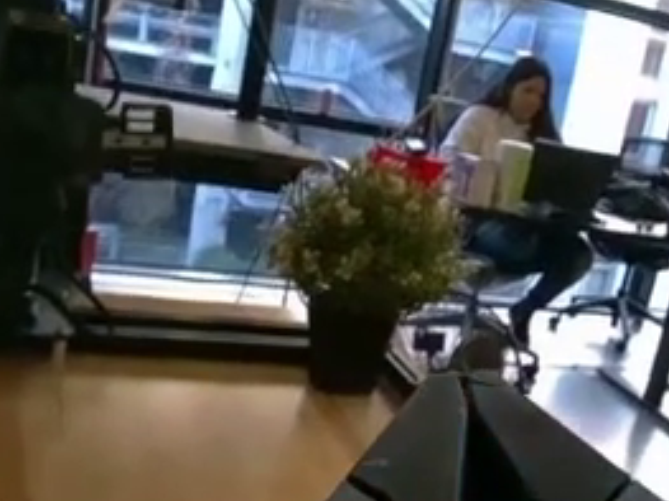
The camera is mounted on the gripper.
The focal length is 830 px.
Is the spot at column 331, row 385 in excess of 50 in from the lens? No.
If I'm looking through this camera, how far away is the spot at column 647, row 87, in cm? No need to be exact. 420 cm.
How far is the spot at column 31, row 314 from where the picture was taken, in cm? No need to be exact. 75 cm.
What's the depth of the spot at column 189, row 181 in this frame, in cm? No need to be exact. 127 cm.
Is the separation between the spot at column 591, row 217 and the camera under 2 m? No.
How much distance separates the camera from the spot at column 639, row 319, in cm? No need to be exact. 405 cm.
